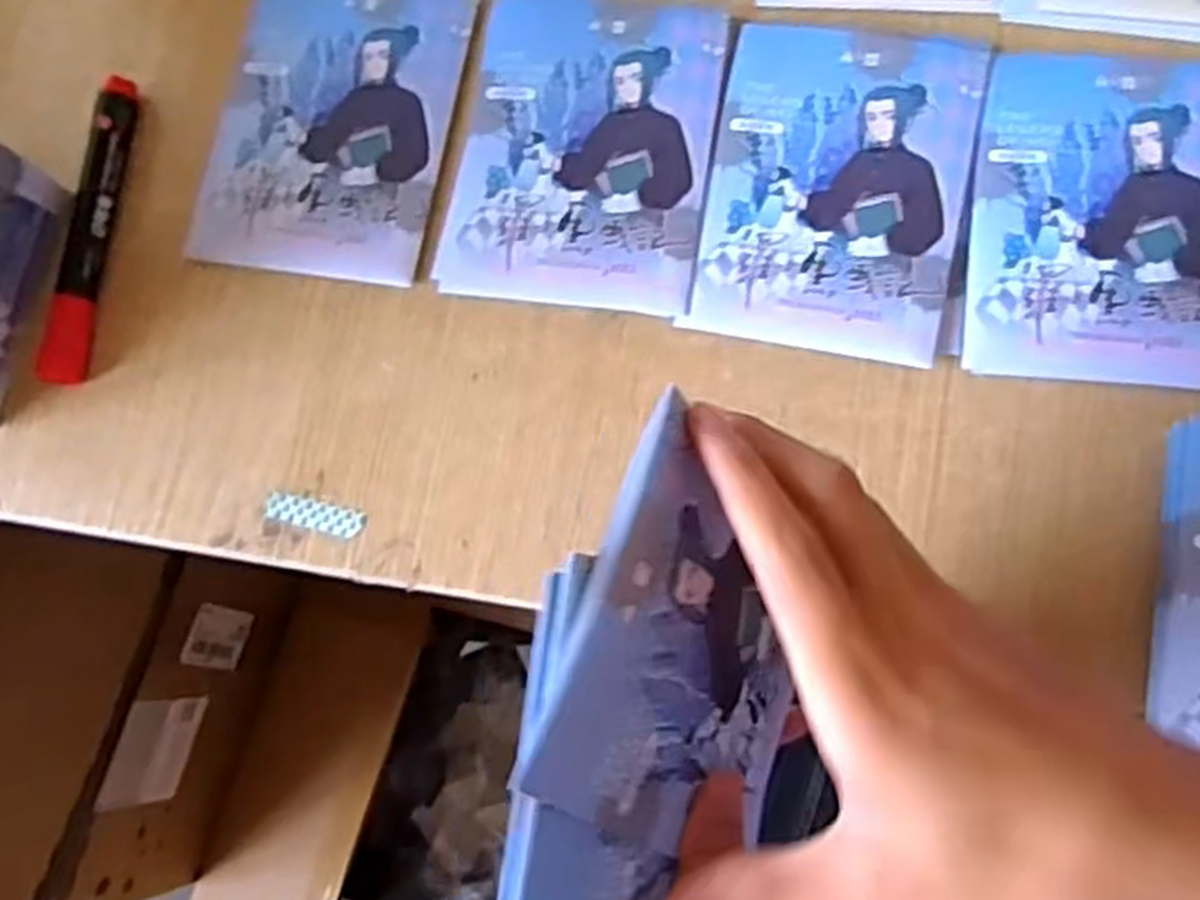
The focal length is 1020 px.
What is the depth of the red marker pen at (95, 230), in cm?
46.6
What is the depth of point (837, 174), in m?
0.434
